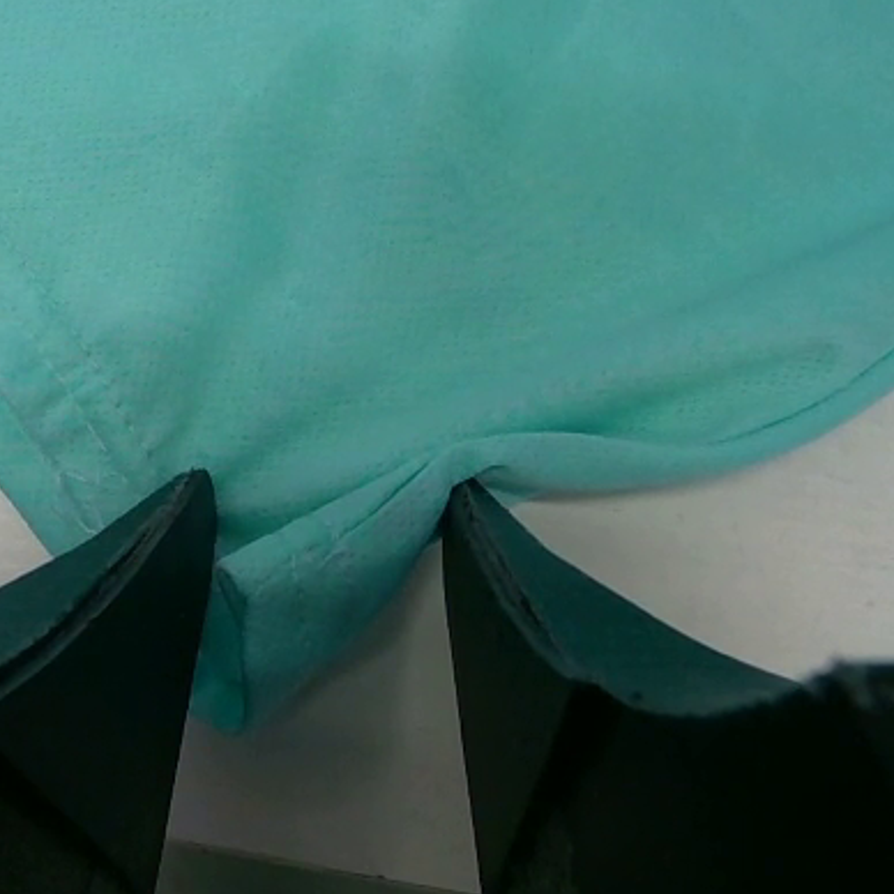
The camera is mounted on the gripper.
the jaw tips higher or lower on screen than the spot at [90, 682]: higher
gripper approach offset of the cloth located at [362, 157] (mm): 44
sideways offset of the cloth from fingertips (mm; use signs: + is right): 6
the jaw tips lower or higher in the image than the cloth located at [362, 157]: lower
